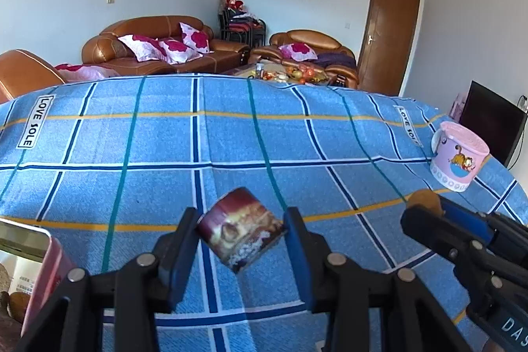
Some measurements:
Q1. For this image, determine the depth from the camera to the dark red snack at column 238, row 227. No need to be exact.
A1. 10cm.

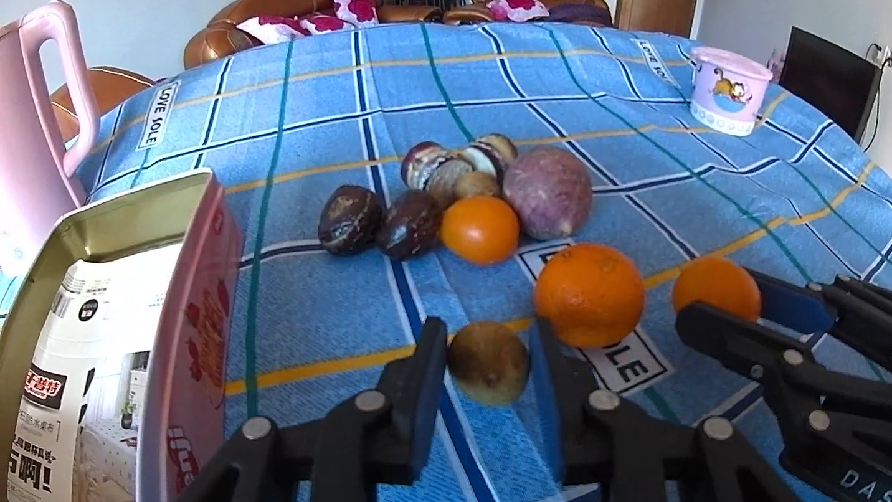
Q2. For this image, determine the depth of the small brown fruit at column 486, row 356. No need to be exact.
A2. 11cm.

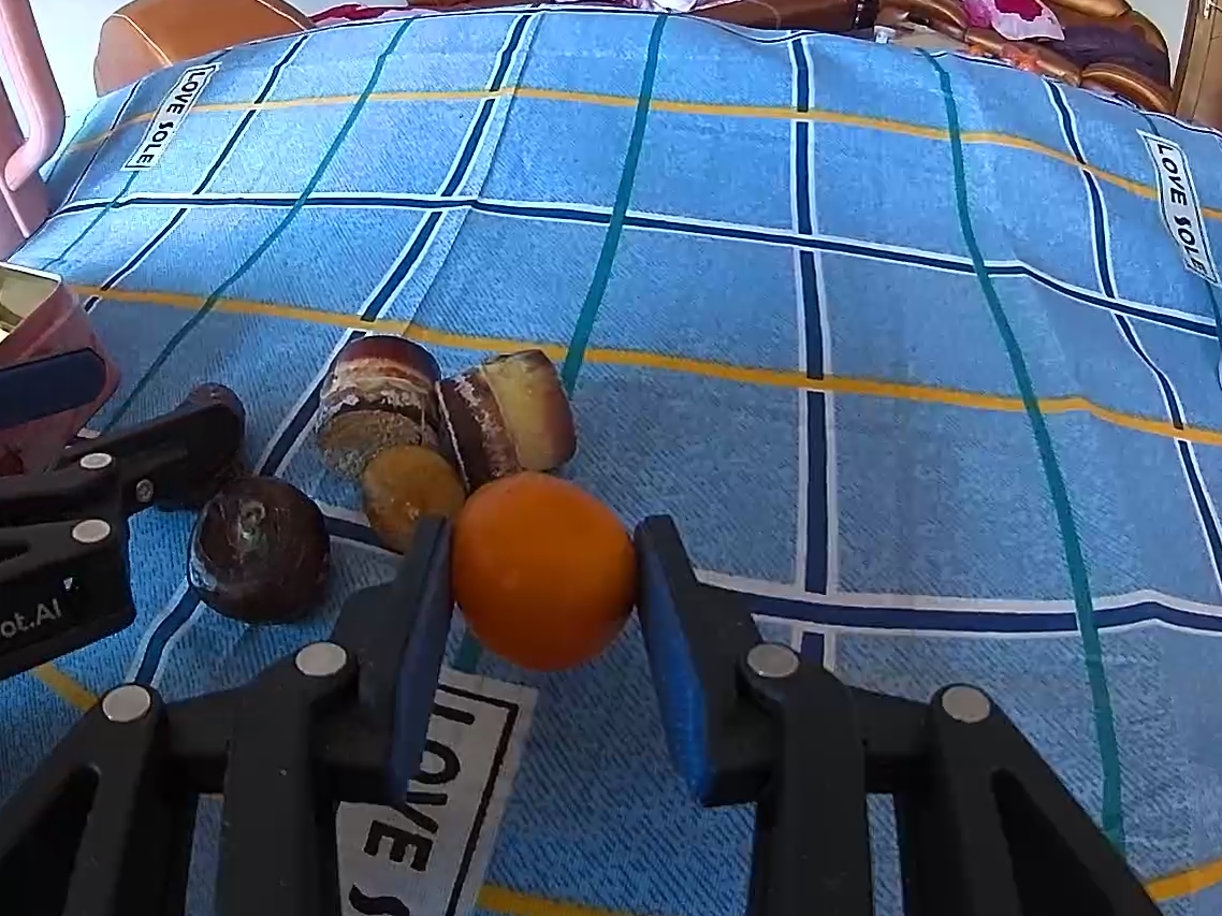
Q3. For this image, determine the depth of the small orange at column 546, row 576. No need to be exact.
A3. 11cm.

